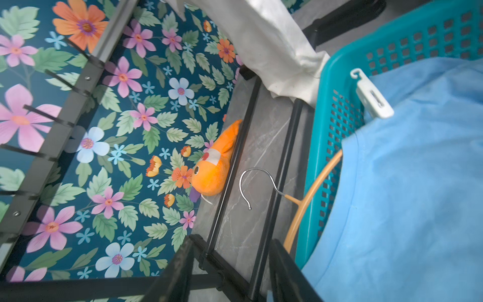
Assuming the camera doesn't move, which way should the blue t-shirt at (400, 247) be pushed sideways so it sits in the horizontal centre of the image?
Left.

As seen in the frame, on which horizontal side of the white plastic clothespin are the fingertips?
Left.

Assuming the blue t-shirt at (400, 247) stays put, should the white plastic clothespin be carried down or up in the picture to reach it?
Down.

